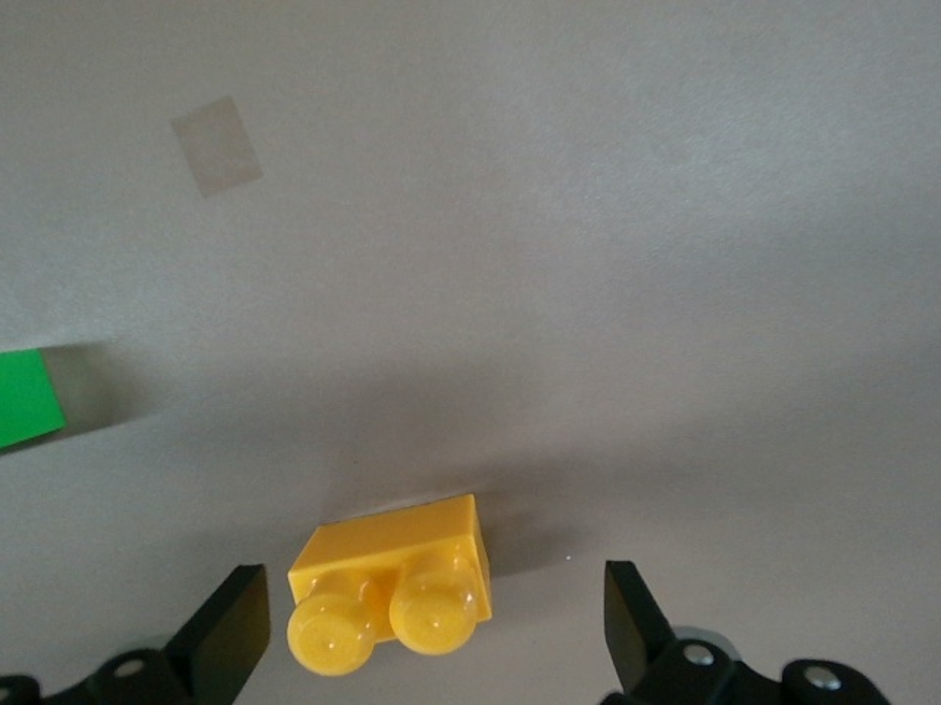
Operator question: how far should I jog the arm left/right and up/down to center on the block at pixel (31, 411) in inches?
left 5.7, then up 1.6

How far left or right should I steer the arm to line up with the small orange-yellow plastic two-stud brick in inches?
left 0.5

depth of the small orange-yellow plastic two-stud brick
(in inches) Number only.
7.1

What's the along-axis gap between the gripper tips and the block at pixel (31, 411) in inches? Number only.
1.5

